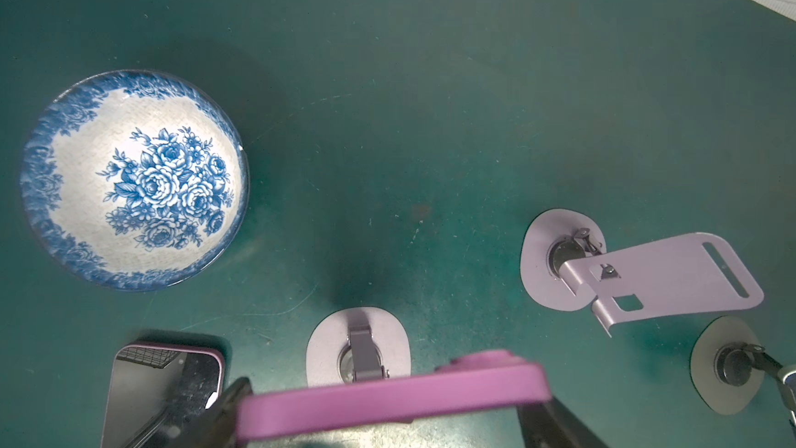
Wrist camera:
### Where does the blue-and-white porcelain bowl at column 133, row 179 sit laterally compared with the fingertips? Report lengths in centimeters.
17.2 centimeters left, approximately.

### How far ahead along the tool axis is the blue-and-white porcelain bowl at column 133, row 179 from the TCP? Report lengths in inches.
Estimated 5.5 inches.

